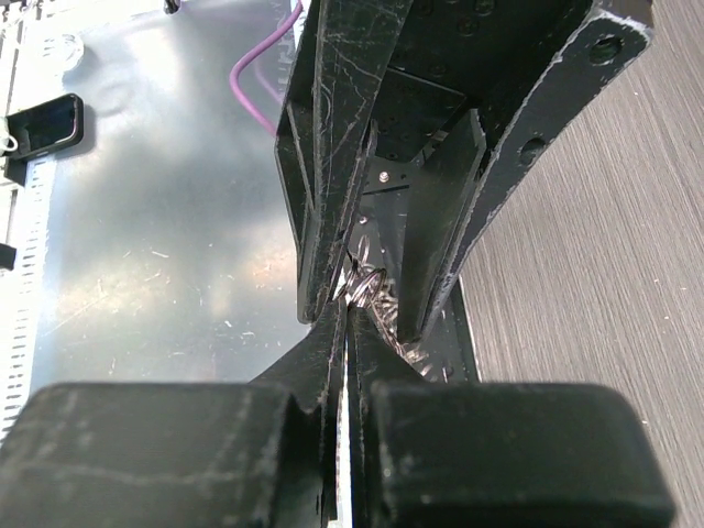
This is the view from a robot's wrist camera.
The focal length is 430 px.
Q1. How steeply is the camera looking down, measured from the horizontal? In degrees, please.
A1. 71

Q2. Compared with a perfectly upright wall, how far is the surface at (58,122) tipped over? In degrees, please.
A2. 88

